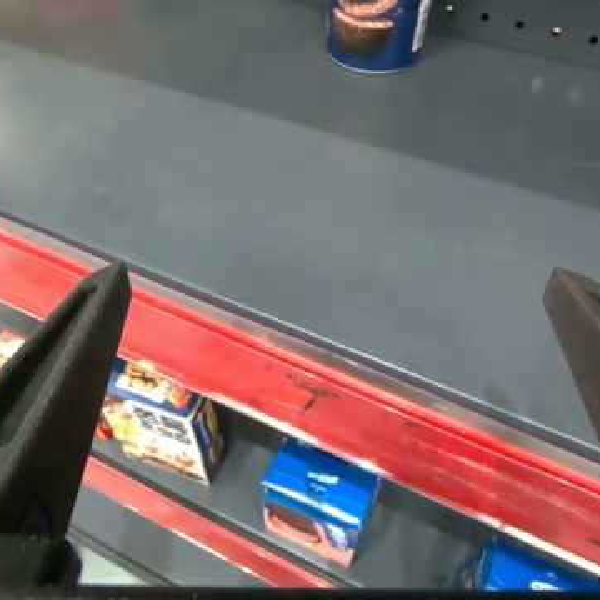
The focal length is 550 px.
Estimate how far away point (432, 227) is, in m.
0.291
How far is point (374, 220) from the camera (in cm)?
29.3
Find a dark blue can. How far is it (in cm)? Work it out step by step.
Location: (377, 27)
Endpoints: (327, 36), (424, 36)
Size in the image = 424 - 327 = 97 px
Physical size: about 6.4 cm
Distance from the camera = focal length * physical size / size in the image = 550 * 6.4 / 97 = 36.3 cm
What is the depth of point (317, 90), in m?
0.358
